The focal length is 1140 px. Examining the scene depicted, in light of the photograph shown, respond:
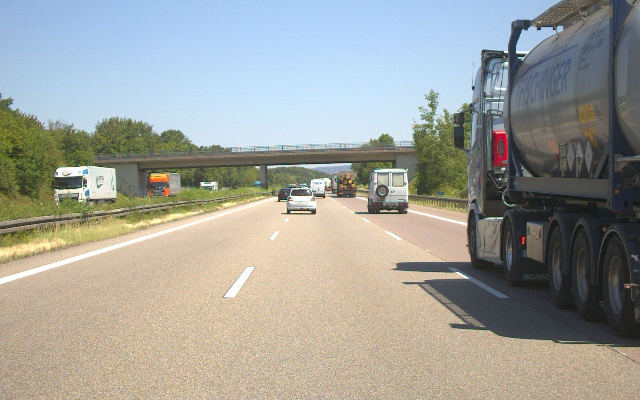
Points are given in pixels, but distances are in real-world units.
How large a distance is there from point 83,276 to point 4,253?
242 inches

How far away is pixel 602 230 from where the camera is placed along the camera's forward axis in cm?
1266

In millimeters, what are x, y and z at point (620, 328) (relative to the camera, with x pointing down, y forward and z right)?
(1336, 11594, 3070)

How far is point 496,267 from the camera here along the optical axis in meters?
19.9

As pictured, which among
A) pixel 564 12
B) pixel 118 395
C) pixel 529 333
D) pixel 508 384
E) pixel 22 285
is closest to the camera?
pixel 118 395

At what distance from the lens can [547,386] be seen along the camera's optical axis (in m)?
8.95

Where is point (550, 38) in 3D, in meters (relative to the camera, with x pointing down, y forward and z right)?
(-2.22, 16.25, 3.30)

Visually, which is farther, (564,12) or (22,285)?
(22,285)

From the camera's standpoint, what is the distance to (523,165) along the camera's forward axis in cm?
1919

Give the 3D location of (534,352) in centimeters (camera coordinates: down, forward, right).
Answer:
(147, 1076, 204)

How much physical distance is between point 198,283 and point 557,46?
6.64m

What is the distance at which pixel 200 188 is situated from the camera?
242ft

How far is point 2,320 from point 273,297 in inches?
161

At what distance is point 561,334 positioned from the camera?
12.2 m

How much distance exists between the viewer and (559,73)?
1474 centimetres

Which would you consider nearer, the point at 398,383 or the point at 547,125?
the point at 398,383

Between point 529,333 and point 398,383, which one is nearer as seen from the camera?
point 398,383

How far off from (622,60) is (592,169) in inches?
69.6

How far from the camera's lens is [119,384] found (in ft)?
29.3

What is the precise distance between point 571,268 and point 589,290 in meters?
0.49

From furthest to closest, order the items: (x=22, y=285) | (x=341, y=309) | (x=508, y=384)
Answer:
(x=22, y=285), (x=341, y=309), (x=508, y=384)

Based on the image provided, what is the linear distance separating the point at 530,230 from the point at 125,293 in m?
5.92

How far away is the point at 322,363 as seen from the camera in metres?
10.1
